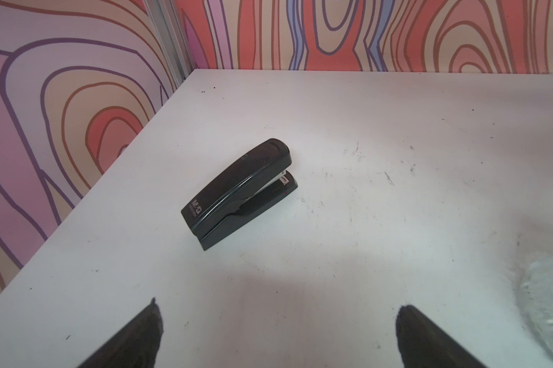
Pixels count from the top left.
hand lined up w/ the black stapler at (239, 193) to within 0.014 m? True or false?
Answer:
false
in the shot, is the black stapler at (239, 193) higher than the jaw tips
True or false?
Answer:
true
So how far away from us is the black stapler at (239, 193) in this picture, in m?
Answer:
0.188 m
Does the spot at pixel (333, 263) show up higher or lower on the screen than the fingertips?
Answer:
higher
